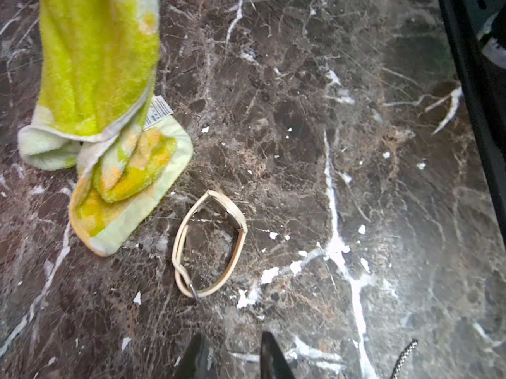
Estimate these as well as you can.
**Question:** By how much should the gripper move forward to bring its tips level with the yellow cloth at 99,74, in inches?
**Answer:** 6 inches

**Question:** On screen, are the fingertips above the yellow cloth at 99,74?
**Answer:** No

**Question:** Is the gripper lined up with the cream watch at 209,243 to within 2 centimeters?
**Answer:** No

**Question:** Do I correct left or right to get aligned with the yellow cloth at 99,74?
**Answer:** Left

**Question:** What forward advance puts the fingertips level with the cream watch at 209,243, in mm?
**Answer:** 108 millimeters

